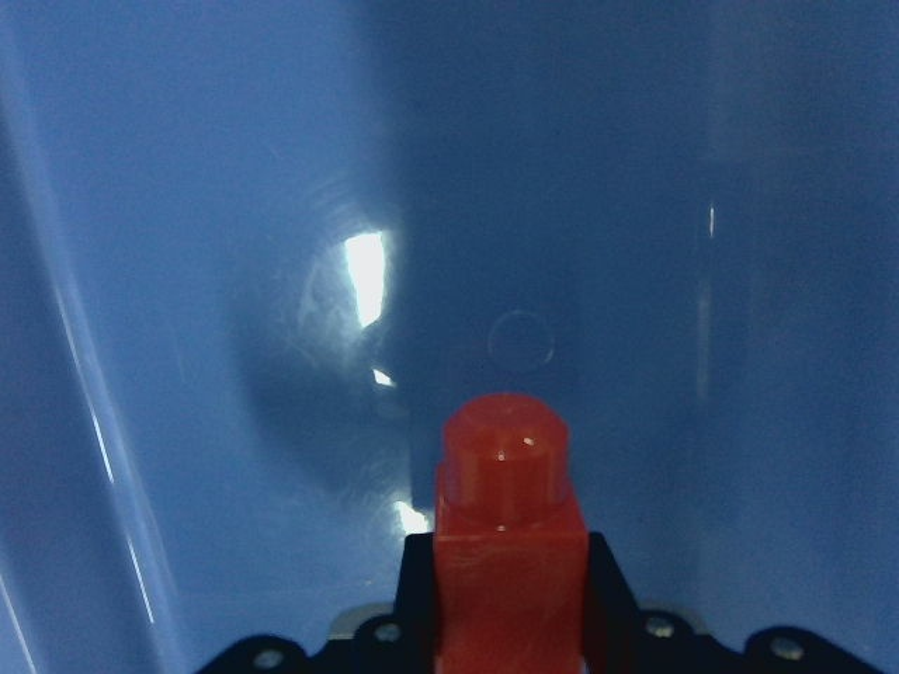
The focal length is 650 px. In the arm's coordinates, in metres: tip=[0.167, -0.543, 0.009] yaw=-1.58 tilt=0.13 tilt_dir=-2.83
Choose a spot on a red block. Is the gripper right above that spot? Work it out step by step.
Red block: at (506, 563)
Going straight down, the gripper lands at: (498, 543)
Error right in the picture ≈ -0.003 m
Error up in the picture ≈ 0.020 m, after correcting for the viewing angle (in raw pixels, the point is below the landing spot)
Picture right, in the arm's axes = (cos(yaw), sin(yaw)) = (cos(-1.58), sin(-1.58)) = (-0.009, -1.000)
Picture up, in the arm's axes = (-sin(yaw), cos(yaw)) = (1.000, -0.009)
Move = error right * picture right + error up * picture up = -0.003 * (-0.009, -1.000) + 0.020 * (1.000, -0.009) = (0.020, 0.003) m
Target = tip + move = (0.167, -0.543) + (0.020, 0.003) = (0.187, -0.540) m
Distance to move = sqrt(0.020^2 + 0.003^2) = 0.02022 m
Lined up (within 0.02 m)? 0.02022 >= 0.02, so no
